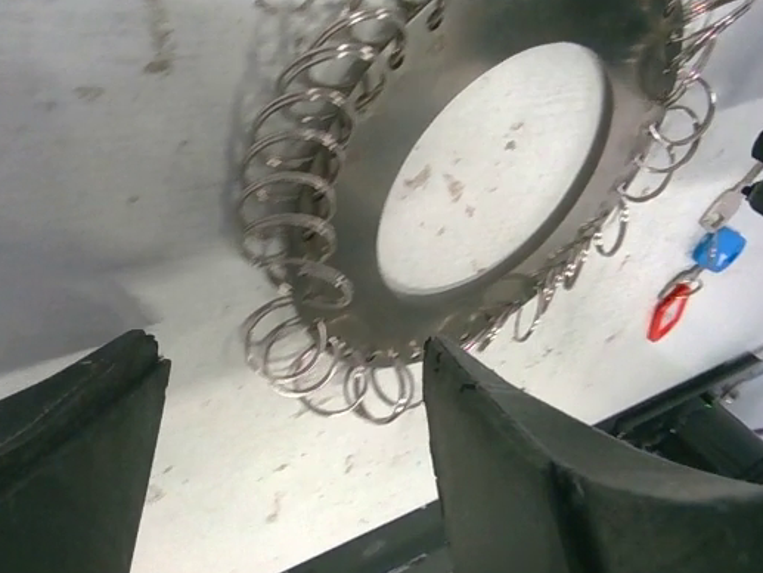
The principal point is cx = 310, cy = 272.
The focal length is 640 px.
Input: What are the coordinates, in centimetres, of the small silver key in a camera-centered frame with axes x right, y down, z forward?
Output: (19.2, -3.1, 29.3)
